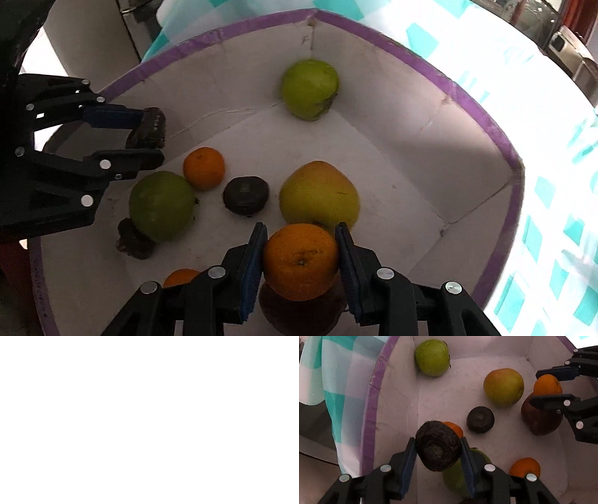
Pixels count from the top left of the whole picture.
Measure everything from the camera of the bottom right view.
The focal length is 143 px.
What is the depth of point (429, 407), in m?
0.233
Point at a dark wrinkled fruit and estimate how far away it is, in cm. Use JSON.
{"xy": [438, 444], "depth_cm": 10.2}
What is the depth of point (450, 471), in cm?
13.5
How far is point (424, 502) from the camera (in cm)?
16.1
